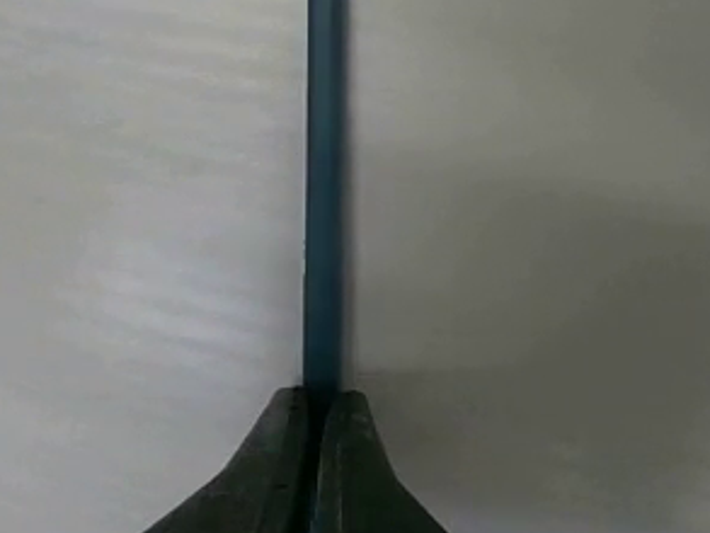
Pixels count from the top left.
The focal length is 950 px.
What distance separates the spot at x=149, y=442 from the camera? Approximately 0.155 m.
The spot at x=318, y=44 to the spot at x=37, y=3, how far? Approximately 0.040 m.
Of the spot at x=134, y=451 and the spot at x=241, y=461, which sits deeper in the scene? The spot at x=134, y=451.
